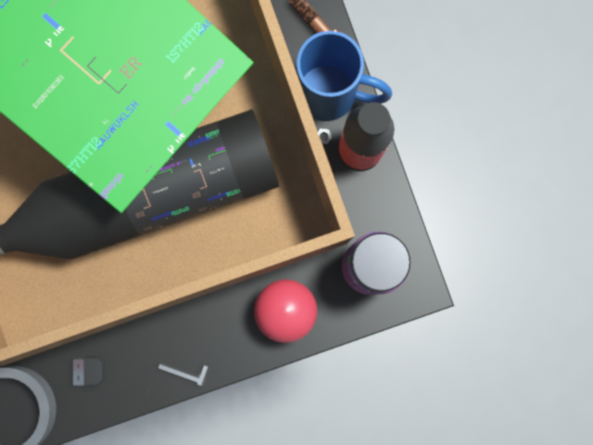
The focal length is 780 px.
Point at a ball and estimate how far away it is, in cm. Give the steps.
Location: (285, 311)
Edge pixels: (255, 311), (316, 311)
Apparent size = 316 - 255 = 61 px
True size ~ 6.4 cm
Distance = focal length * true size / apparent size = 780 * 6.4 / 61 = 81.8 cm
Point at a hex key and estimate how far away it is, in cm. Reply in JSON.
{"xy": [185, 374], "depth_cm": 85.3}
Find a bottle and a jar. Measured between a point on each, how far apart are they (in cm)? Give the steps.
Bottle: pixel (366, 136), depth ~ 74.6 cm
Jar: pixel (376, 263), depth ~ 75.1 cm
Gap in the image plane ~ 12.2 cm
Depth gap = 75.1 - 74.6 = 0.5 cm
Straight-line distance = sqrt(gap in the image plane**2 + depth gap**2) = sqrt(12.2**2 + 0.5**2) = 12.2 cm
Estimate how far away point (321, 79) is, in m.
0.887
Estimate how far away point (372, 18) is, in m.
1.855
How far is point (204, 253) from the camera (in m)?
0.869
